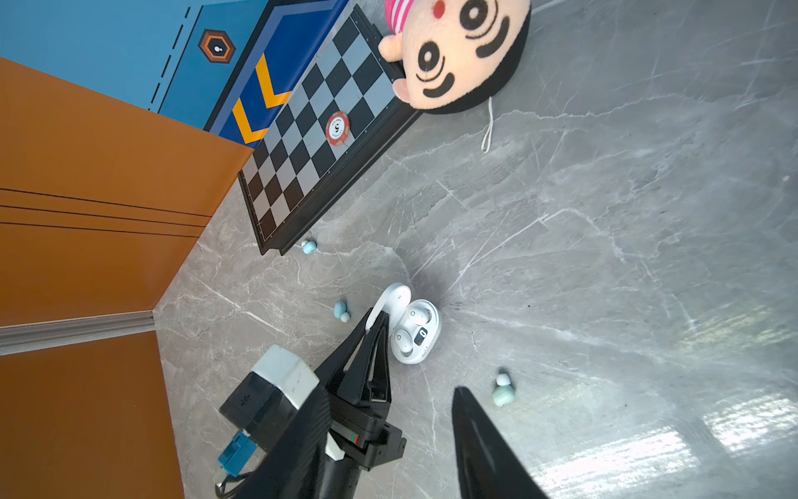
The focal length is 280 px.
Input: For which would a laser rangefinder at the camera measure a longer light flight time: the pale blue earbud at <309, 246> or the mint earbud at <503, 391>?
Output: The pale blue earbud.
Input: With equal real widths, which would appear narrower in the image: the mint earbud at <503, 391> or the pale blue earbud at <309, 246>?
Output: The pale blue earbud.
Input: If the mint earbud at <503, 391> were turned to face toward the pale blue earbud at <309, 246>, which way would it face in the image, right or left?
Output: Left.
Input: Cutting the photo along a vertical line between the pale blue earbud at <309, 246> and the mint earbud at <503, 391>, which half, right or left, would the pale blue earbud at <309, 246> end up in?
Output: Left.
